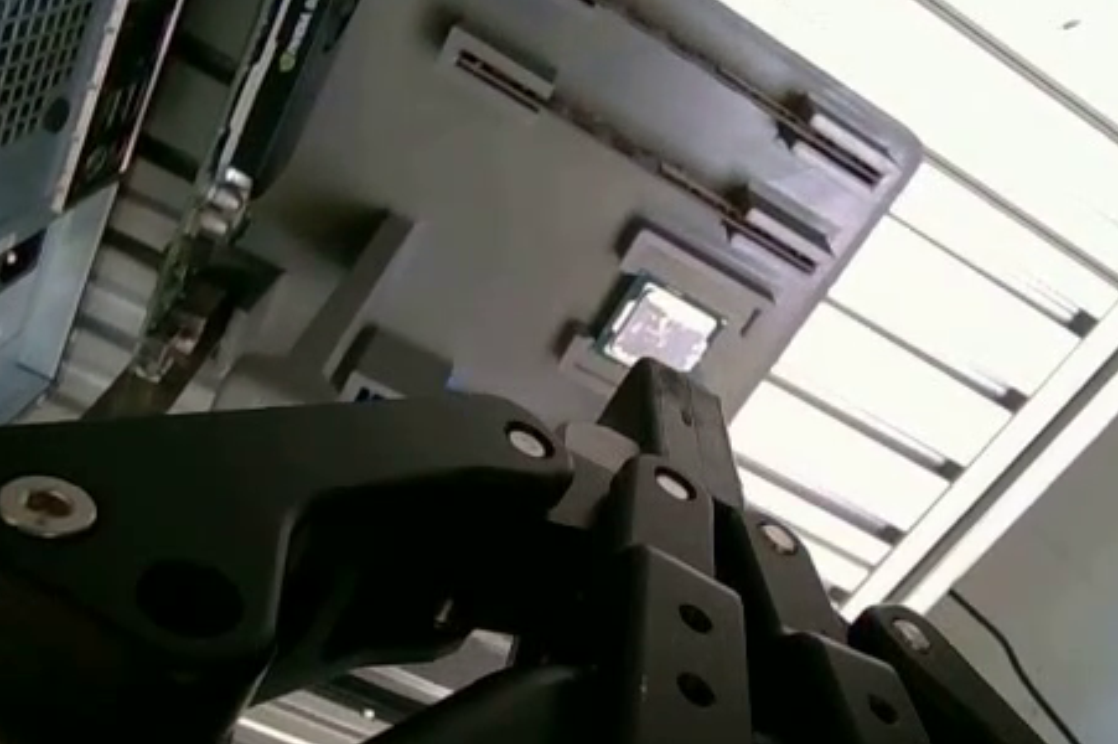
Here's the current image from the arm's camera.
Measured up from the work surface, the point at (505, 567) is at 10.0 inches.
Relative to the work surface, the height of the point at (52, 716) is 11.5 inches.
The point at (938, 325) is 0.0 inches above the work surface.
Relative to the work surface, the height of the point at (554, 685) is 11.0 inches.
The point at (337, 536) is 10.5 inches above the work surface.
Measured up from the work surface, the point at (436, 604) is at 10.2 inches.
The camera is 13.4 inches above the work surface.
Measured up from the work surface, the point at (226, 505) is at 10.8 inches.
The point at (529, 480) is 9.9 inches above the work surface.
